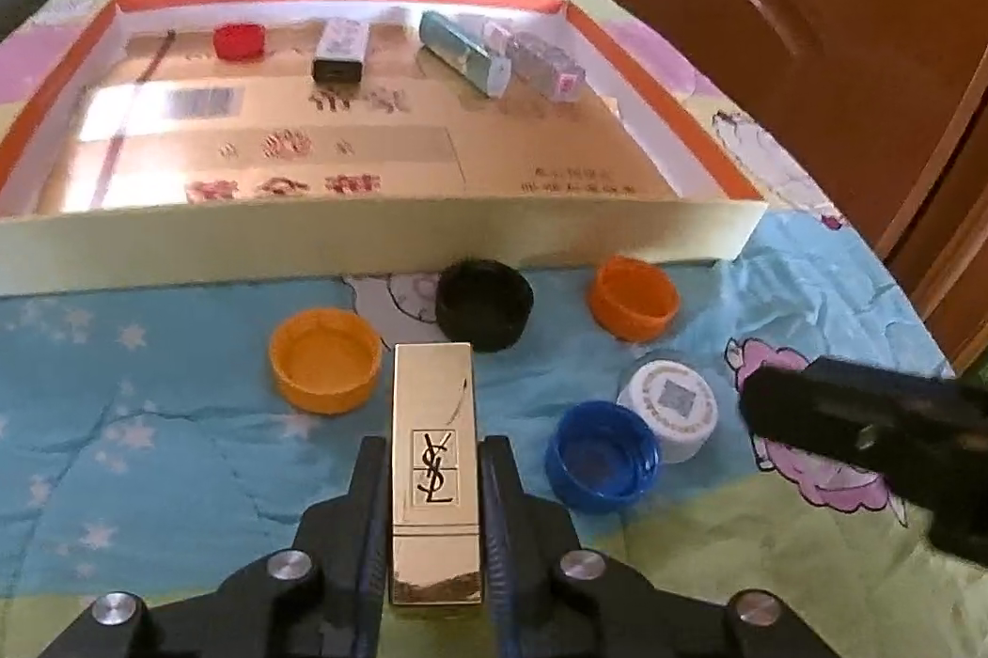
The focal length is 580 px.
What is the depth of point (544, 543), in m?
0.087
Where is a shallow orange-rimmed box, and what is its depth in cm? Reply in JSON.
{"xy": [691, 205], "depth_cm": 19.5}
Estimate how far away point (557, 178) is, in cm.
24.5
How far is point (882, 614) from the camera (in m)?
0.123
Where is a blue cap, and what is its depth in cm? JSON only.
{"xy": [603, 451], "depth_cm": 15.2}
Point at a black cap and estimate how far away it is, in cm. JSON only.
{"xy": [482, 303], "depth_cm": 18.0}
